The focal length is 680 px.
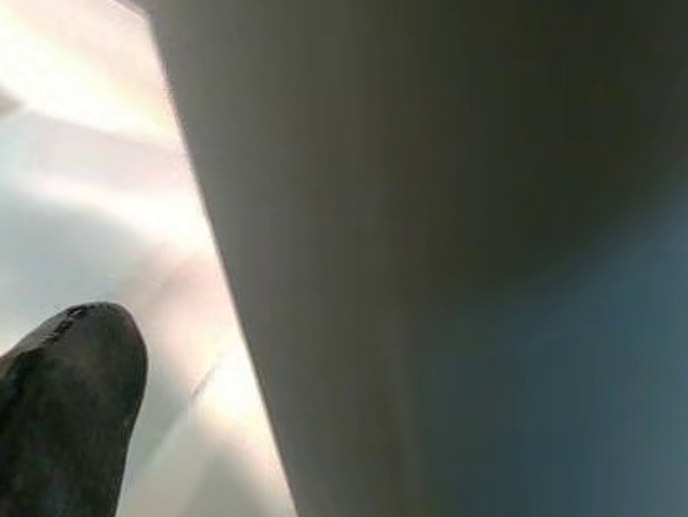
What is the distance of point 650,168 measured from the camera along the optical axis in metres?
0.055

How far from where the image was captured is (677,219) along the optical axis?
0.055m

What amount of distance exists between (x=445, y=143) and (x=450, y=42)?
0.011 m

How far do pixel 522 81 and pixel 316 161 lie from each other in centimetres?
2.3

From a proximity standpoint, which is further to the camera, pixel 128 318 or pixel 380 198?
pixel 128 318

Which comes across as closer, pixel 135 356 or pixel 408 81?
pixel 408 81

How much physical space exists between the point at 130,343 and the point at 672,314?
6.7 centimetres

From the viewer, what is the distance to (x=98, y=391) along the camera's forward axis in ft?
0.263

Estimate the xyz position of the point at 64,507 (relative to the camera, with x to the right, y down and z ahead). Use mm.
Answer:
(-29, 25, 68)

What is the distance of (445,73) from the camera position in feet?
0.186

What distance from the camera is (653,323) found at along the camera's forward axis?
0.196 ft

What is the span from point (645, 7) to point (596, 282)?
22mm

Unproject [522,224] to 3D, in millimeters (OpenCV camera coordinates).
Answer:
(19, -4, 74)

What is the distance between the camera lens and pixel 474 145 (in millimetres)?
65

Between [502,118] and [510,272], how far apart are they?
1.9cm

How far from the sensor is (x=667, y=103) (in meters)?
0.053

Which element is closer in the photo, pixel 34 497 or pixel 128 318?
pixel 34 497

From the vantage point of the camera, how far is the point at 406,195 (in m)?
0.068

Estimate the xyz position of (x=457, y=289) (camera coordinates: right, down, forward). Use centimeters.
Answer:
(1.2, 0.3, 7.7)

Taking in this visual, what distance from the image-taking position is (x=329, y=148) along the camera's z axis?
0.068 meters
